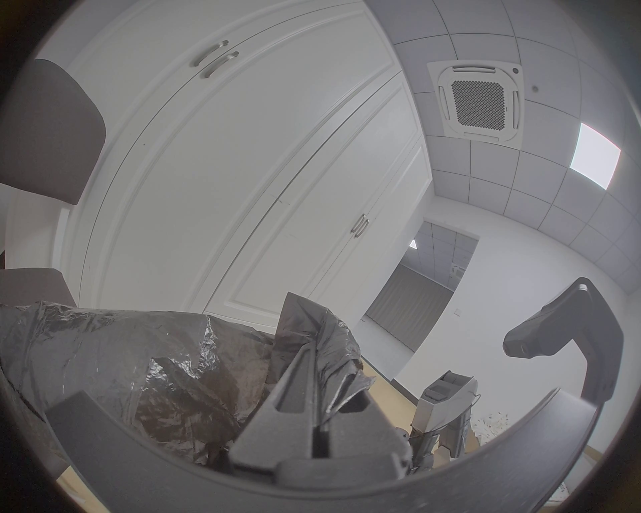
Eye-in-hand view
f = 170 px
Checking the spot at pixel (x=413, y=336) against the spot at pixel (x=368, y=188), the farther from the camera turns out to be the spot at pixel (x=413, y=336).
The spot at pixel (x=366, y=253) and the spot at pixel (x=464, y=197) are 247.1 centimeters apart.
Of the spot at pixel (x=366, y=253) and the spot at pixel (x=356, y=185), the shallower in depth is the spot at pixel (x=356, y=185).
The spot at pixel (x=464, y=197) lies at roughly 209.1 centimeters from the camera.
